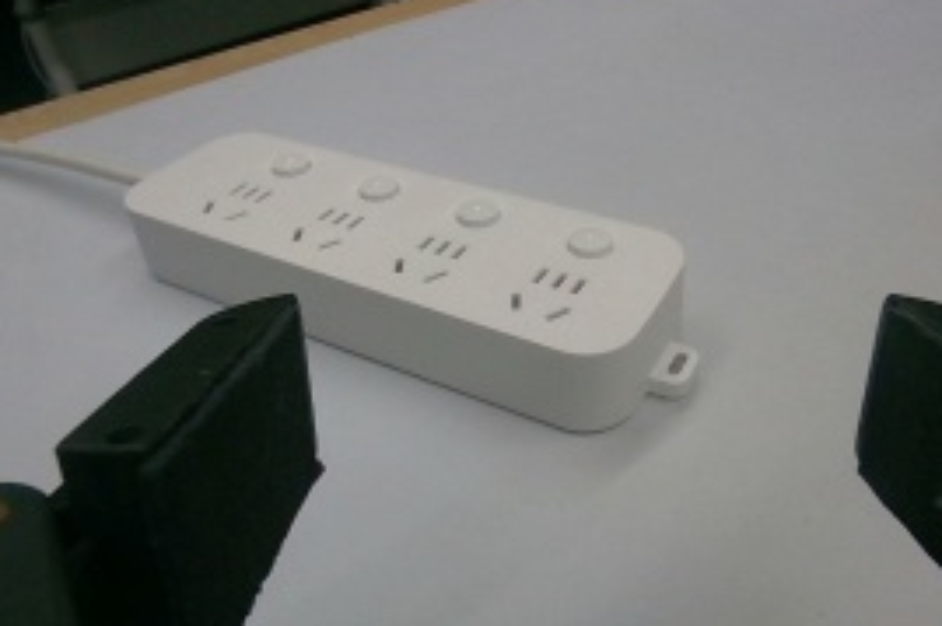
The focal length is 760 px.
how big is the power strip lengthwise
[cm]

20.6 centimeters

